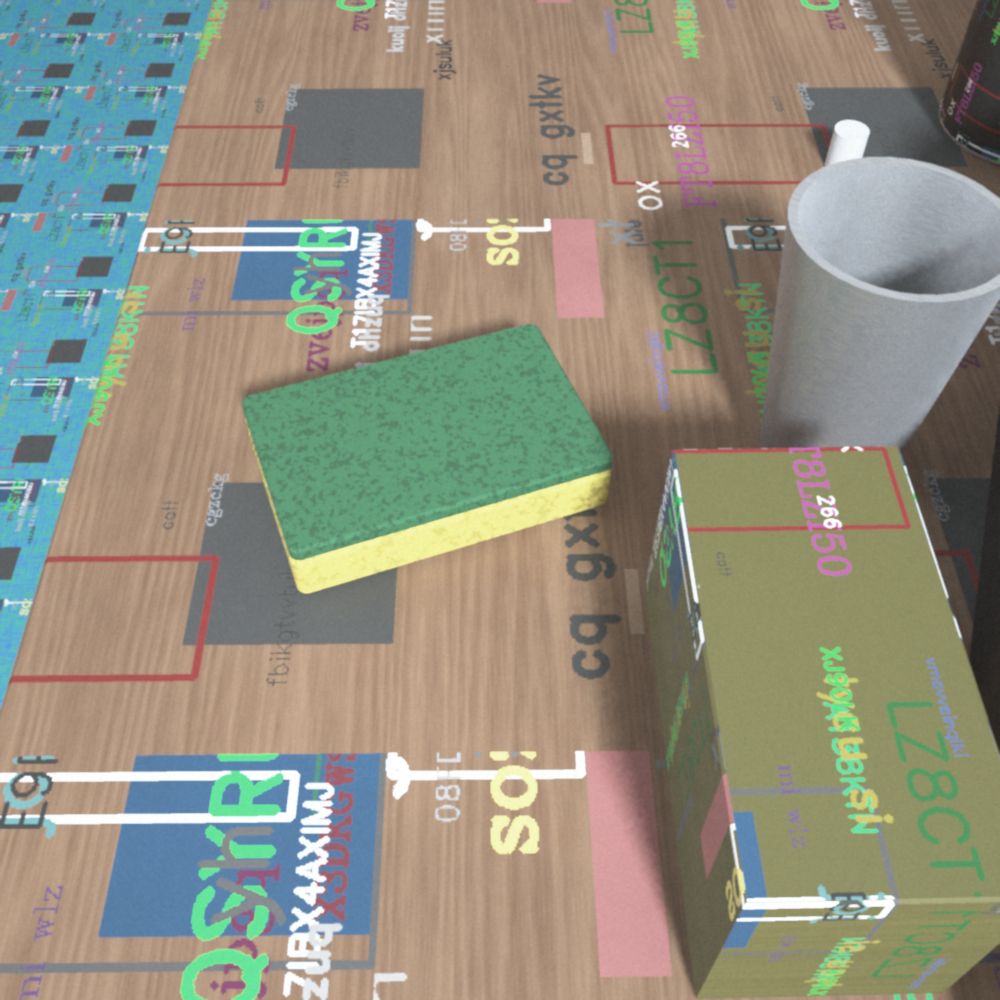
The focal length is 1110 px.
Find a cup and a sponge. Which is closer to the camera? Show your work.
Cup: at (866, 334), depth ≈ 31.6 cm
Sponge: at (424, 455), depth ≈ 36.3 cm
Comparison: 31.6 < 36.3
Closer: cup
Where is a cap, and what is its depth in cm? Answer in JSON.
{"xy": [847, 141], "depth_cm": 48.7}
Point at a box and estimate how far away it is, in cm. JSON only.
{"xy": [819, 729], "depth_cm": 25.2}
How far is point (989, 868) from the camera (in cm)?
23.2
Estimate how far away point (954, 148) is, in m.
0.514
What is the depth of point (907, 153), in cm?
51.1
